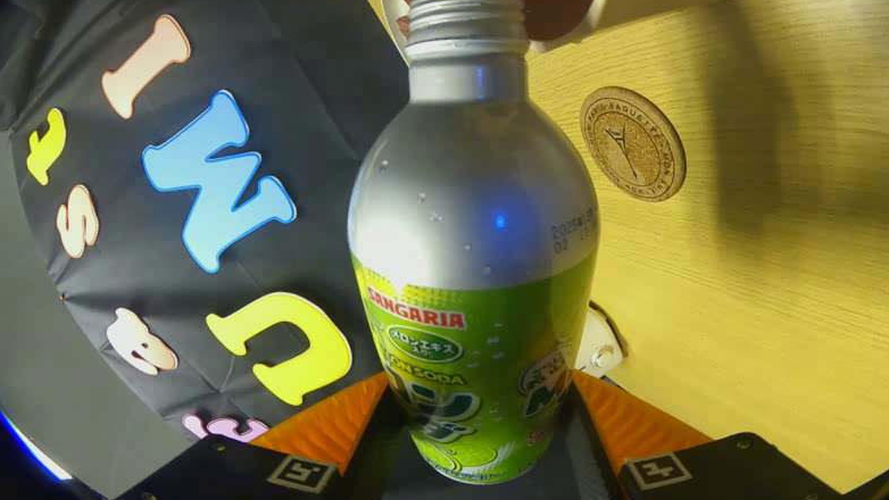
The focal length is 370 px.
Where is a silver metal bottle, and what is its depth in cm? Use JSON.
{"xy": [472, 202], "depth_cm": 7.1}
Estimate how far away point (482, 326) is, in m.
0.080
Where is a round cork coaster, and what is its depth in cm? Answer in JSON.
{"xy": [632, 141], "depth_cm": 23.5}
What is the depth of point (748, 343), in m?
0.245
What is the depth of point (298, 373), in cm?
71.1
